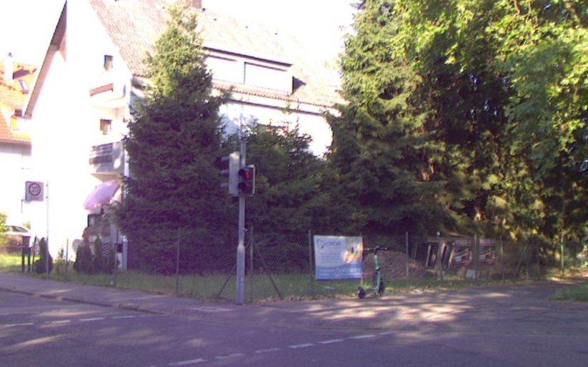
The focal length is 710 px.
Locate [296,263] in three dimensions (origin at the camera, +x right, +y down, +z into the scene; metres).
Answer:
(0.03, 2.93, 27.73)

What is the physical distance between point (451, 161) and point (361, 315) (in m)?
20.2

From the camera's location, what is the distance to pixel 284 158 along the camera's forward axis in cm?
2705

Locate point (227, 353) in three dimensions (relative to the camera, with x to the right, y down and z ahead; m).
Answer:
(-0.79, 1.97, 8.49)

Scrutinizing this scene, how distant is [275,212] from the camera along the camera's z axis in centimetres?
2618

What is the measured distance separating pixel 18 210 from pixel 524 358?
1550 inches

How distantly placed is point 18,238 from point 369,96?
17.9 meters

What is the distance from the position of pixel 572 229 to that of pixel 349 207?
13.2 meters

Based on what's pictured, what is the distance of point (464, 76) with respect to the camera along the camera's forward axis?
111 feet

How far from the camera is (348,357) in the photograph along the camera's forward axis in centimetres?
853

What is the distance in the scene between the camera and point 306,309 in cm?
1377

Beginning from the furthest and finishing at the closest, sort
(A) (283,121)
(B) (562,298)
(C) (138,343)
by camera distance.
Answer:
(A) (283,121) > (B) (562,298) > (C) (138,343)

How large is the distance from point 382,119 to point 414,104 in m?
3.95

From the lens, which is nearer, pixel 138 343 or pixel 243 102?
pixel 138 343

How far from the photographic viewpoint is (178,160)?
23981mm

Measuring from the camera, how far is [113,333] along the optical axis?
9.74 m

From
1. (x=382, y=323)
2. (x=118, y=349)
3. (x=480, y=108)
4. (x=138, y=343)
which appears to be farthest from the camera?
(x=480, y=108)

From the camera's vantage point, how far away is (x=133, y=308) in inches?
534

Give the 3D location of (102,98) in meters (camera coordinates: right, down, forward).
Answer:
(-7.78, -3.42, 28.51)

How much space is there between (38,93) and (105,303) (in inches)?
882

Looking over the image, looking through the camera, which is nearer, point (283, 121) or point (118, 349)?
point (118, 349)

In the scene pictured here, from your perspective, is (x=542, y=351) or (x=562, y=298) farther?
(x=562, y=298)

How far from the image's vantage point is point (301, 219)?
26.8 m
